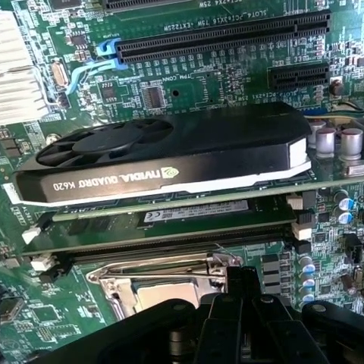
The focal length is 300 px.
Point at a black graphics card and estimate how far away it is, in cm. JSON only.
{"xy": [164, 155], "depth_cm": 8.3}
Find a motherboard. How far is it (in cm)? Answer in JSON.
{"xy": [202, 83], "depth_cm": 14.1}
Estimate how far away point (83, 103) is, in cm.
14.4
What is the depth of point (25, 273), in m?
0.194
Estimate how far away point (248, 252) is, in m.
0.189
